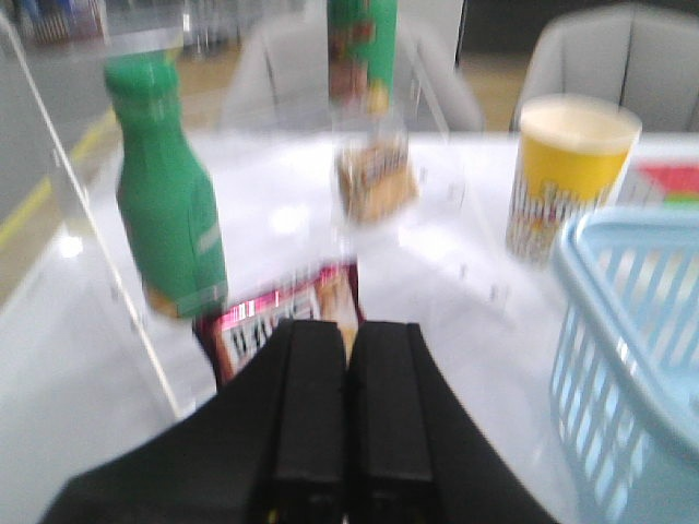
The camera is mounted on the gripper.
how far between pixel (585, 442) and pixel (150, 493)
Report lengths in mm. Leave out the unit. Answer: 412
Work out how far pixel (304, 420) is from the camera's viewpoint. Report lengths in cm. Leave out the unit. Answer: 8.1
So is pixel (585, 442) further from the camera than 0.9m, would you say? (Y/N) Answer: N.
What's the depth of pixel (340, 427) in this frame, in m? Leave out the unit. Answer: 0.081
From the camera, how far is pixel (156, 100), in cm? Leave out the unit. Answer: 32.3
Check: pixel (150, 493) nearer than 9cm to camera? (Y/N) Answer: Y.
